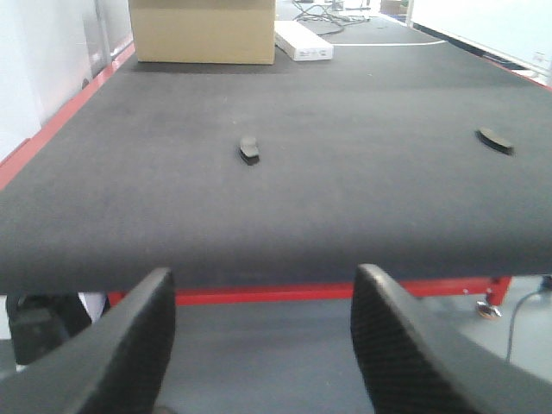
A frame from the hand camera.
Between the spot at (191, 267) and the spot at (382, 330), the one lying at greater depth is the spot at (191, 267).
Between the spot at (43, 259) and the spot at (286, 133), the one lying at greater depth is the spot at (286, 133).
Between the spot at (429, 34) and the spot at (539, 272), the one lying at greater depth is the spot at (429, 34).
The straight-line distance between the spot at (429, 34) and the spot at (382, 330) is 2243 millimetres.
